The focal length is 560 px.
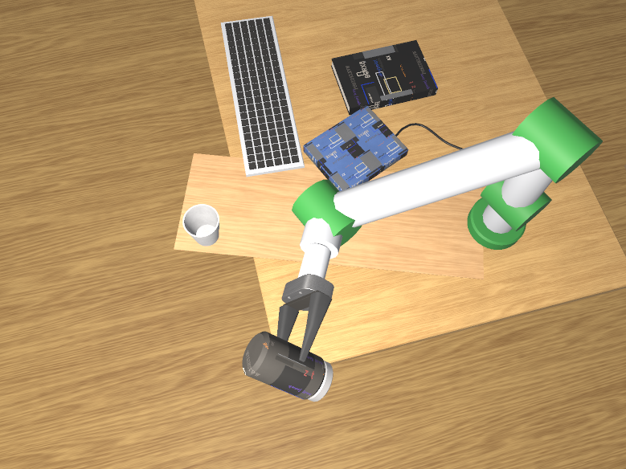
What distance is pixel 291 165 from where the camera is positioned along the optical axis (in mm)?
1221

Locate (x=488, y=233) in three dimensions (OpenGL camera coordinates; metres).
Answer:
(0.363, 0.002, -1.144)

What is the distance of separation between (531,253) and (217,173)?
69.6 centimetres

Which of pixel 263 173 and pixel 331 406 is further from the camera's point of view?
pixel 331 406

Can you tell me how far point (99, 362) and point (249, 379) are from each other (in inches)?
20.89

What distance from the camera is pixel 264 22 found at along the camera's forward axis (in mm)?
1372

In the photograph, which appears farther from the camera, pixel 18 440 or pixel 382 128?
pixel 18 440

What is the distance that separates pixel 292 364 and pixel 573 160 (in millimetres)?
501

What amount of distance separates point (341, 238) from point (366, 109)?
1.412 ft

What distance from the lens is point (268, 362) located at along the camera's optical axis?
79.5cm

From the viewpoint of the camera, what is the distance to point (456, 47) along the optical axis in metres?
1.375

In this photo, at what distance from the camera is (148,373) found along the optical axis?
1.935 meters

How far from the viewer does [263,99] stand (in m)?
1.284

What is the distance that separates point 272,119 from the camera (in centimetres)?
126.4

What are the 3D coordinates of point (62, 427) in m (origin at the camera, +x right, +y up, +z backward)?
(-0.840, -0.647, -1.863)

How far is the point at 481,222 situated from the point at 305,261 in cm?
43.5

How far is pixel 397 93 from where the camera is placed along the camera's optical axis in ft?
4.223

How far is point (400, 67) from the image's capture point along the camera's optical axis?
1.317 metres

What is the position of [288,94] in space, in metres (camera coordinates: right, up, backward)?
(-0.058, 0.327, -1.294)

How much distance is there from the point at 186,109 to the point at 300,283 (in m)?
1.679

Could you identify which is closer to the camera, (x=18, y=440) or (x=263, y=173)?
(x=263, y=173)
